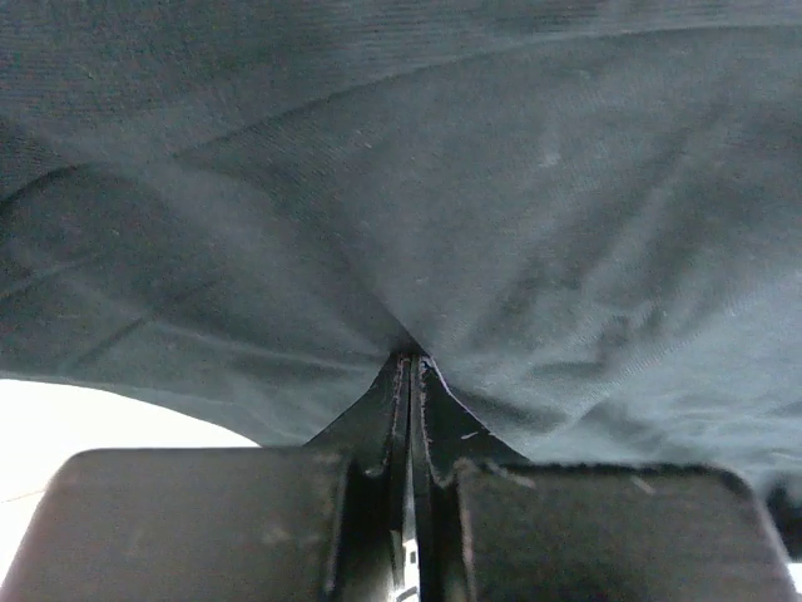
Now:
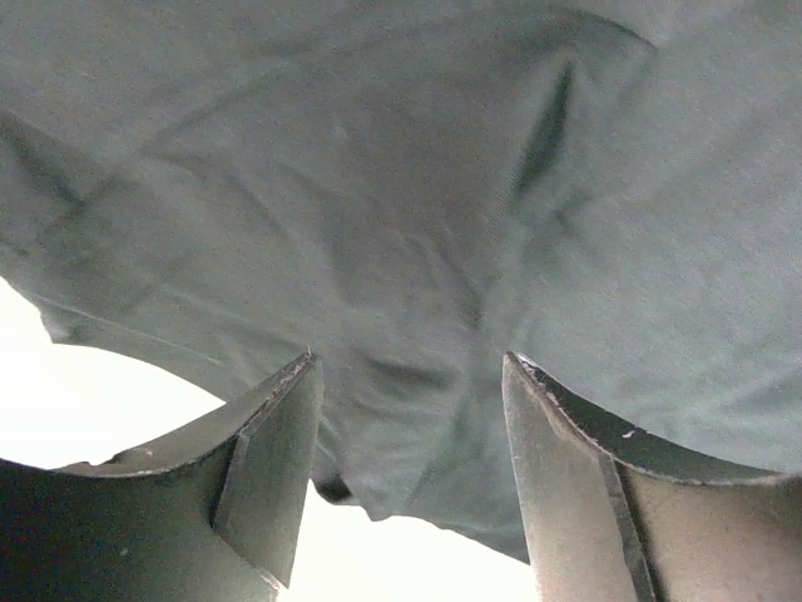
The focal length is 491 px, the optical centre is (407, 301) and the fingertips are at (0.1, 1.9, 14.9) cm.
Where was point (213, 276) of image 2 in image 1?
[241, 308]
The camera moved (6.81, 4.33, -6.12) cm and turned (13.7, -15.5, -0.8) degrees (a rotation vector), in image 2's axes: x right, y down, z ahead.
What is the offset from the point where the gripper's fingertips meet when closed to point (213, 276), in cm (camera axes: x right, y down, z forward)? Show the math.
Same point in image 1: (241, 308)
Lens distortion: small
With the camera's turn undone = (241, 308) rotated by (-13.7, 15.5, 0.8) degrees = (377, 424)
Parallax in x = 377 − 213 = 164 px
Pixels from centre = 377 − 407 = -30 px
Depth = (focal length × move right − pixels from centre × move ahead) ÷ parallax = (491 × 6.81 − (-30) × (-6.12)) ÷ 164 = (3343.71 − 183.6) ÷ 164 = 3160.11 ÷ 164 = 19.3 cm
Right of the camera = (x − centre x) × depth ÷ focal length = (213 − 407) × 19.3 ÷ 491 = -7.6 cm
Down from the camera = (y − centre y) × depth ÷ focal length = (276 − 301) × 19.3 ÷ 491 = -1.0 cm
Offset = (right, down, depth) − fingertips = (-7.6, -1.0, 19.3) − (0.1, 1.9, 14.9) = (-7.7, -2.9, 4.4) cm
Is that point where the fingertips would close? no
